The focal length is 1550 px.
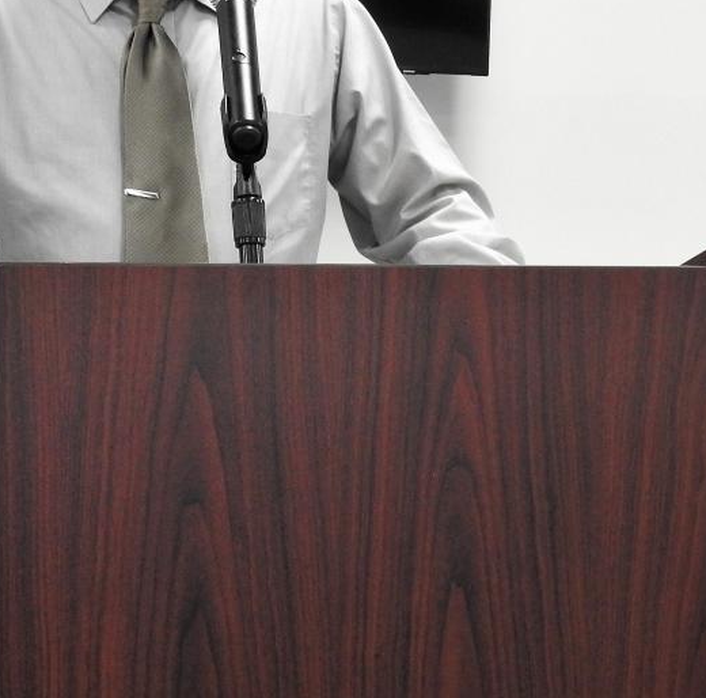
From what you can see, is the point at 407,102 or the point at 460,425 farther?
the point at 407,102

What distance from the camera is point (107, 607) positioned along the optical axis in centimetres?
87

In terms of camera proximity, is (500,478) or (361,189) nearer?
(500,478)

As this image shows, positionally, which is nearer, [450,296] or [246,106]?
[450,296]

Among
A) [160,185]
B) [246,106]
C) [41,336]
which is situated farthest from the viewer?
[160,185]

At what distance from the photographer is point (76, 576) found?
34.0 inches

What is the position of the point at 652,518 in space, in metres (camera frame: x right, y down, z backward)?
(0.18, 0.10, -0.95)

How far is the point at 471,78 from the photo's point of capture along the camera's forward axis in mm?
2861

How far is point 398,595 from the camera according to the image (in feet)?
2.99

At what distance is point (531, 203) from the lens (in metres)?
2.89

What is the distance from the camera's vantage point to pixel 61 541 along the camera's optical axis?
0.86 metres

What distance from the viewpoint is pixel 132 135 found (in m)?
1.67

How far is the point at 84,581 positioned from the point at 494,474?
251 millimetres

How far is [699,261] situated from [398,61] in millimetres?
1744

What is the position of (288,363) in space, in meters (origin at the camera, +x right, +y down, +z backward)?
(-0.04, 0.01, -0.90)

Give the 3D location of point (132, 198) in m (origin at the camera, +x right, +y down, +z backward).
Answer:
(-0.24, -0.16, -1.66)

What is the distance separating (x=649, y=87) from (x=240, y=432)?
2218mm

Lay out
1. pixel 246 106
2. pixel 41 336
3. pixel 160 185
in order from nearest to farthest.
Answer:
pixel 41 336 < pixel 246 106 < pixel 160 185

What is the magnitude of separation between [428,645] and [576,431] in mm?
158

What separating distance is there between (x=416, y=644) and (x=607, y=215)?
6.95 ft

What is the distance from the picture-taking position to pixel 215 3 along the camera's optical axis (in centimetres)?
122

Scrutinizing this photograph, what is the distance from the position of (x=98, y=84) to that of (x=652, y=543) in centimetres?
100

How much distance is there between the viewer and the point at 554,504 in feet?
3.08
